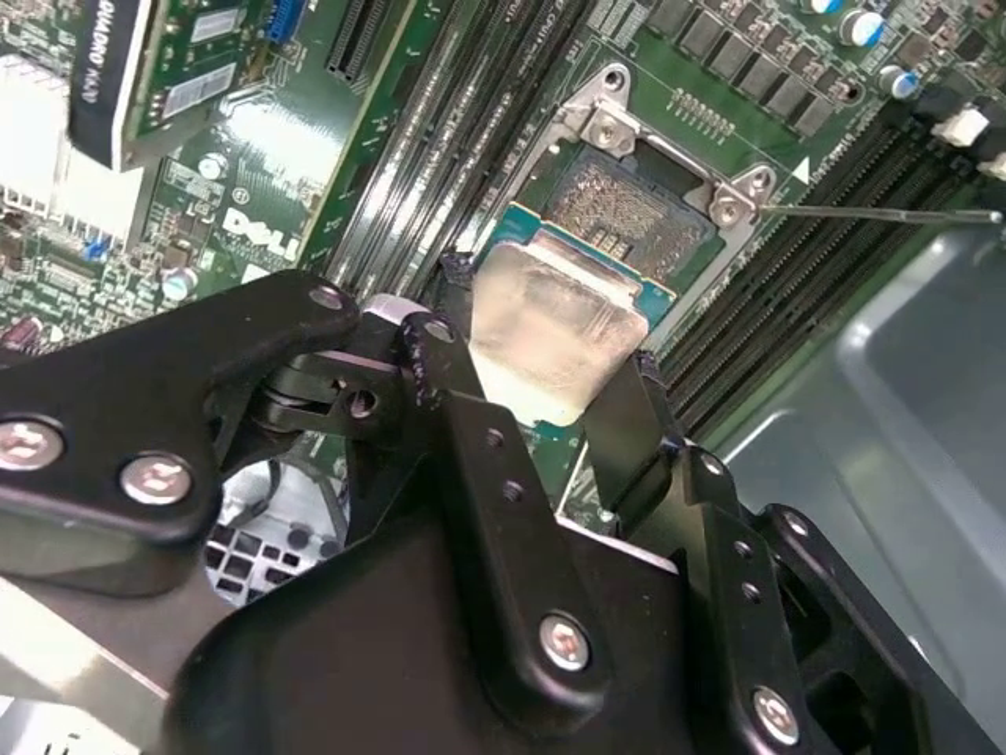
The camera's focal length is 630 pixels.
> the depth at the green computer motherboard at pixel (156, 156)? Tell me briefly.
Roughly 0.144 m from the viewpoint.
